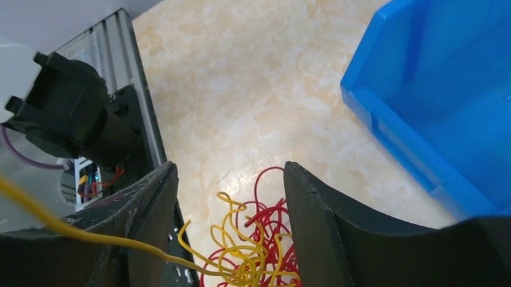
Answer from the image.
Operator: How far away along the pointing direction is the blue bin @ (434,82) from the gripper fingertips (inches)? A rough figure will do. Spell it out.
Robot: five inches
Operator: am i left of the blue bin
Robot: yes
